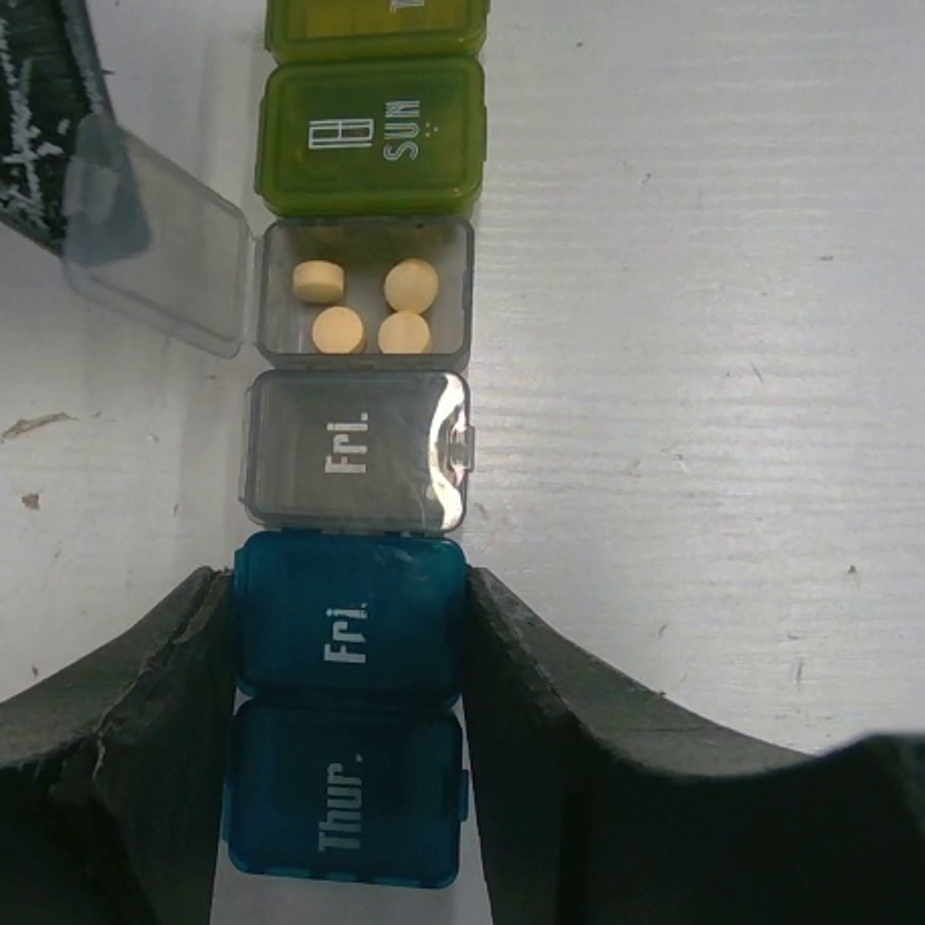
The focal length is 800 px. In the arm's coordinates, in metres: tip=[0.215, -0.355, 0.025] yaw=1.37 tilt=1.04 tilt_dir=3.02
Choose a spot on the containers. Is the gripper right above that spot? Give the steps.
Containers: at (350, 625)
Going straight down, the gripper lands at: (350, 588)
Gap right in the image ~ 0.002 m
Gap up in the image ~ -0.007 m
Image right, in the arm's axes = (cos(yaw), sin(yaw)) = (cos(1.37), sin(1.37)) = (0.199, 0.980)
Image up, in the arm's axes = (-sin(yaw), cos(yaw)) = (-0.980, 0.199)
Move = gap right * image right + gap up * image up = 0.002 * (0.199, 0.980) + (-0.007) * (-0.980, 0.199) = (0.007, 0.001) m
Target = tip + move = (0.215, -0.355) + (0.007, 0.001) = (0.222, -0.354) m
Distance to move = sqrt(0.007**2 + 0.001**2) = 0.007 m
Lined up (within 0.02 m)? 0.007 < 0.02, so yes
